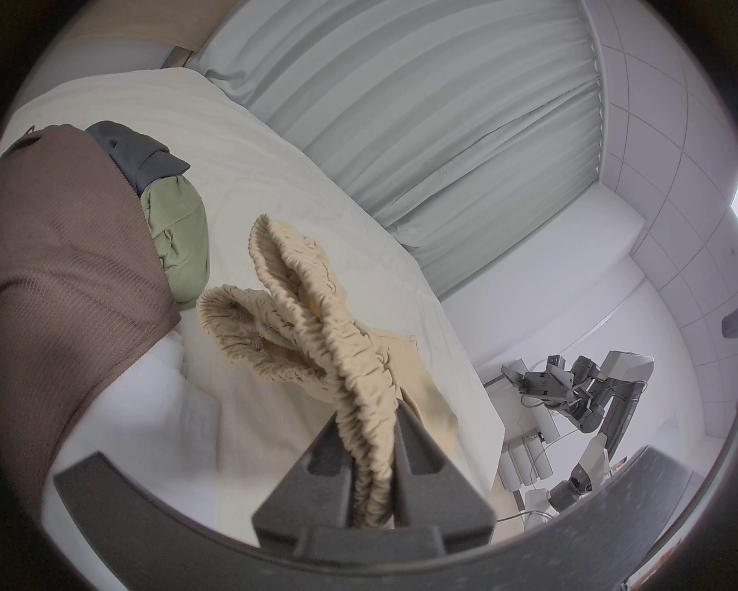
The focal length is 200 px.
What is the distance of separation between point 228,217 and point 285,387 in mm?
241

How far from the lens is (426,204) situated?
1334mm

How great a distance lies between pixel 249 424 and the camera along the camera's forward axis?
0.134m

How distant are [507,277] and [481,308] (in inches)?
17.57

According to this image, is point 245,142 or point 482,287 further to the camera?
point 482,287

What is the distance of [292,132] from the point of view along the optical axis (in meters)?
0.768

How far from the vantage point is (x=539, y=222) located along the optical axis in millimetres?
1651

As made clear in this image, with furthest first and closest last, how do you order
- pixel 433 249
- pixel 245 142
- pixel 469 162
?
pixel 433 249 → pixel 469 162 → pixel 245 142

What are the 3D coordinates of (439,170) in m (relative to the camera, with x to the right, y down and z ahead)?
(0.448, -0.797, 1.094)

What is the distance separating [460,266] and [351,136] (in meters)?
1.555

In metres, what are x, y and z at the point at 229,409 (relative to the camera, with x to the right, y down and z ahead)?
(-0.113, 0.093, 0.128)

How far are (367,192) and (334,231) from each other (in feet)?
2.650

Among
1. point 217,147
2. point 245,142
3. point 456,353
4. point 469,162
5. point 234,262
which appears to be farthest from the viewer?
point 469,162

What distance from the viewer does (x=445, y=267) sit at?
6.193 ft

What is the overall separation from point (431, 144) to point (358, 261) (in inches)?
39.41

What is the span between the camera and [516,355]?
2.007 metres

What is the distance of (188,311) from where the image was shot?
0.464 feet

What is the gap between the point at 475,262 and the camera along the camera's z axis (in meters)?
1.918

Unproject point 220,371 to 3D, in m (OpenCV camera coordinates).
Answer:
(-0.127, 0.064, 0.140)

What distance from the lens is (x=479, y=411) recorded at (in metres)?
0.652

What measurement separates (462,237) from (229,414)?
6.090 feet

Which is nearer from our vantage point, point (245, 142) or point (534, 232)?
point (245, 142)

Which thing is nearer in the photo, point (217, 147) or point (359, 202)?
point (217, 147)
